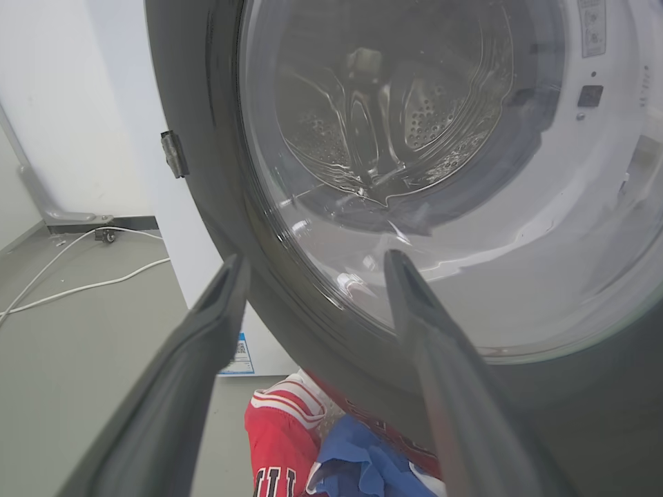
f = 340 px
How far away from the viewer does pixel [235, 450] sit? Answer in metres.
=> 0.535
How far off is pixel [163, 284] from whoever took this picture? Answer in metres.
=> 0.895
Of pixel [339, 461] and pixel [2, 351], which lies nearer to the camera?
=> pixel [339, 461]
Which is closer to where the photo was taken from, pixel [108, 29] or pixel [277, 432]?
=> pixel [108, 29]
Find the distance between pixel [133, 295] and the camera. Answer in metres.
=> 0.863
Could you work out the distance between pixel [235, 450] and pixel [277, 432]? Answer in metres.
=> 0.211
